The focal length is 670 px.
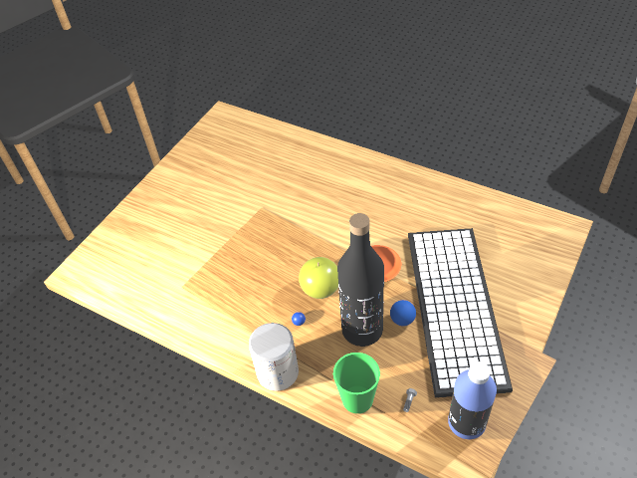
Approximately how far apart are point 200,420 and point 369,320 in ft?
2.823

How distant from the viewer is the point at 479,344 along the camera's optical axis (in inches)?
46.32

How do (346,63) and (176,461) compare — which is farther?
(346,63)

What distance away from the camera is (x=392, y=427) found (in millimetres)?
1110

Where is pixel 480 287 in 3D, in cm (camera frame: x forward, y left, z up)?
(125.3, -30.2, -9.0)

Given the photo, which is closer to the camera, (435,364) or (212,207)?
(435,364)

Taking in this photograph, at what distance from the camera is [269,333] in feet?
3.652

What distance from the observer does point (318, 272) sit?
1.232m

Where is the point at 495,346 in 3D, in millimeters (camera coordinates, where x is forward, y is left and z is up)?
(1175, -310, -188)

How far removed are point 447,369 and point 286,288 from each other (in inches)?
13.64

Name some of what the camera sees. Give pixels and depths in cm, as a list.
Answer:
- bottle [361,287]: 106.7 cm
- keyboard [456,309]: 122.6 cm
- can [274,356]: 108.5 cm
- ball [402,313]: 119.7 cm

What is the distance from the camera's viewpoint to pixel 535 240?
1340 millimetres

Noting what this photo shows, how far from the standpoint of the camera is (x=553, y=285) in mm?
1269

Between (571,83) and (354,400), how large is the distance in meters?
2.005

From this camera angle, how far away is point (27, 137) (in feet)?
6.342

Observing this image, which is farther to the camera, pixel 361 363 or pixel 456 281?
pixel 456 281

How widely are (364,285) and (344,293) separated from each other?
0.050 metres

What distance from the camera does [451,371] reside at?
114.6cm
